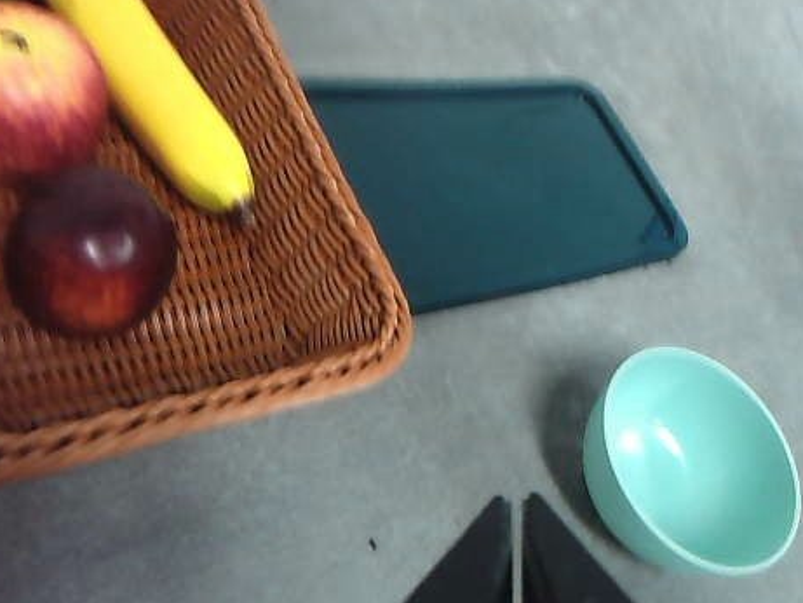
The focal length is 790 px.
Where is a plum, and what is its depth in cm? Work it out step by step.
Position in the image: (91, 251)
Edge pixels: (25, 311), (154, 200)
Size in the image = sqrt((154 - 25)^2 + (311 - 200)^2) = 170 px
Physical size ≈ 6.3 cm
Distance = focal length * physical size / size in the image = 790 * 6.3 / 170 = 29.3 cm
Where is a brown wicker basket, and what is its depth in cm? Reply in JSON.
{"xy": [314, 304], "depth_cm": 36.6}
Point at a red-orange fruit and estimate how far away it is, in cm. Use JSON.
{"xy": [16, 86], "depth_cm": 30.1}
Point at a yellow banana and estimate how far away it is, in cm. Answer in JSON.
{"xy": [131, 56], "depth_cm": 36.1}
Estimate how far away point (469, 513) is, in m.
0.383
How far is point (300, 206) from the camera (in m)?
0.371
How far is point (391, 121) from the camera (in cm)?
49.1
